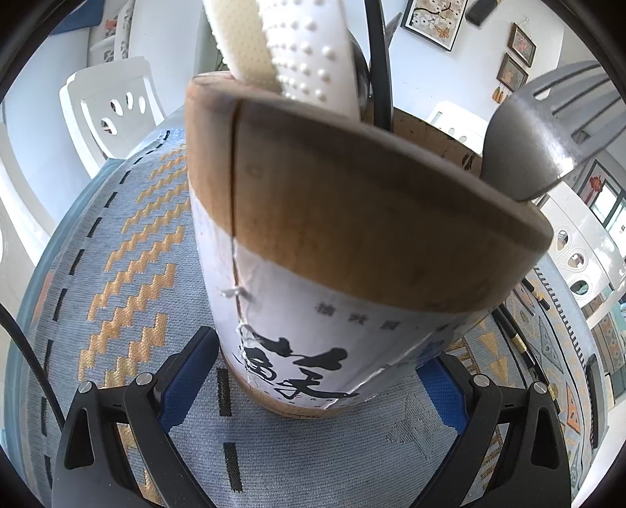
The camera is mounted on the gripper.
Compared with the spot at pixel (250, 418), is the spot at pixel (385, 396) closer to the camera?
no
The spot at pixel (153, 117) vs the patterned blue mat at (129, 273): is the first one nearer the camera?
no
Farther one, the spot at pixel (175, 115) or the spot at pixel (237, 422)?
spot at pixel (175, 115)
Depth of the spot at pixel (159, 321) from the viewer, in millimetres? Leave out the unit.
128
how far between the spot at pixel (402, 73) and the patterned blue mat at (129, 273)
I need it in millimetres. Leave out the unit.
1079
